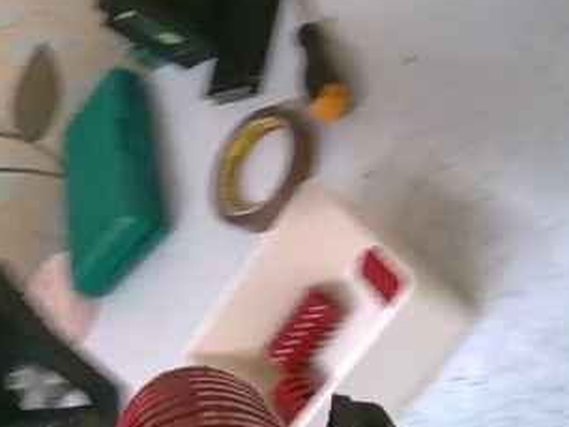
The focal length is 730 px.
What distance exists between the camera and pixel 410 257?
0.423 metres

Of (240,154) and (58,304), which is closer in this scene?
(240,154)

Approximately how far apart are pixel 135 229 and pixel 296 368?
0.234 meters

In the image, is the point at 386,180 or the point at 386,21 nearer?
the point at 386,180

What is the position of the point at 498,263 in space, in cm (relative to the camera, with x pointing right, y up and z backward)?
(11.6, -2.7, -41.5)

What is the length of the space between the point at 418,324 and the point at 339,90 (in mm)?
206

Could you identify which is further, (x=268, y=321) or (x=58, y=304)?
(x=58, y=304)

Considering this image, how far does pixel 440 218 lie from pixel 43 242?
52.4 cm

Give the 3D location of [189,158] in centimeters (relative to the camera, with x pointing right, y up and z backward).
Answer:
(-8.8, 5.1, -67.1)

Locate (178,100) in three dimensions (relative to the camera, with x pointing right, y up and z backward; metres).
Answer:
(-0.106, 0.114, -0.720)

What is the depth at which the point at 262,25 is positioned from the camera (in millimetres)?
634

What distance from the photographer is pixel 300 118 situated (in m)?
0.560

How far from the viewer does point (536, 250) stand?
0.401 metres

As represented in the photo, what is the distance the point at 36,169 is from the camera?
2.625ft

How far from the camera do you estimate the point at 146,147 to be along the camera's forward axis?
70.1cm

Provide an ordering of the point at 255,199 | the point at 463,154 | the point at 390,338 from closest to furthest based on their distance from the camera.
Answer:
the point at 390,338 → the point at 463,154 → the point at 255,199

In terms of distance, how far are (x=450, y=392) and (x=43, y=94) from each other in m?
0.573

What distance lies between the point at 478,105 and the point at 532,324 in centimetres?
14.1

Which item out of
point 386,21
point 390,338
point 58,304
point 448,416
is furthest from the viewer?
point 58,304

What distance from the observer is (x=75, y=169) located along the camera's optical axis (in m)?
0.735

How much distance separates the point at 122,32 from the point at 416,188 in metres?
0.347

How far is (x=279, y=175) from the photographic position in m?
0.567

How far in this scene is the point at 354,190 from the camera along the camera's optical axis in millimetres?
510
